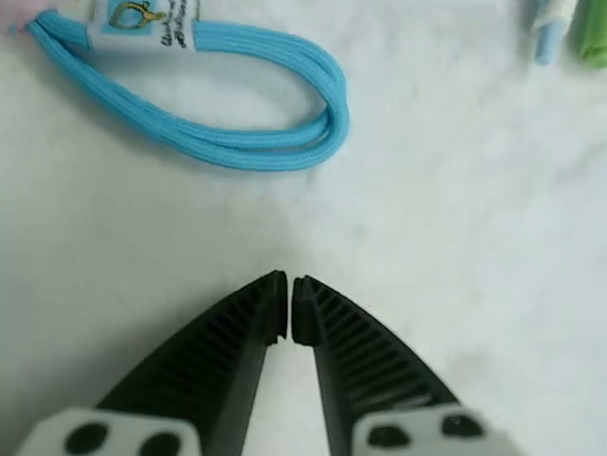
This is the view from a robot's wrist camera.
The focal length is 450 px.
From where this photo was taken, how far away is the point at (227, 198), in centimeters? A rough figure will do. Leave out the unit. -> 15
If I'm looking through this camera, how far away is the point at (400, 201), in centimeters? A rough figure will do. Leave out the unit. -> 16
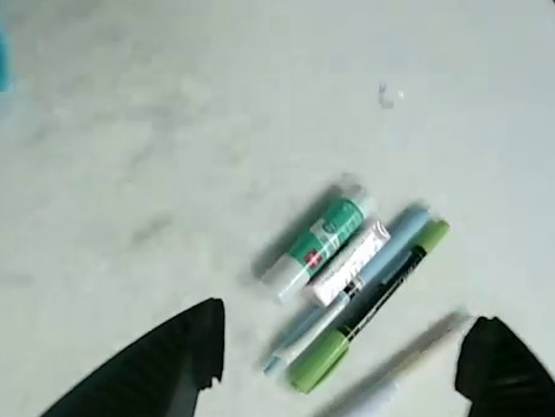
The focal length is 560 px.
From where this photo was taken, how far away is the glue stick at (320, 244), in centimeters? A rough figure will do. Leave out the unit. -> 31
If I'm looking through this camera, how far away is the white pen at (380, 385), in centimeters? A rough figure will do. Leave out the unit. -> 34
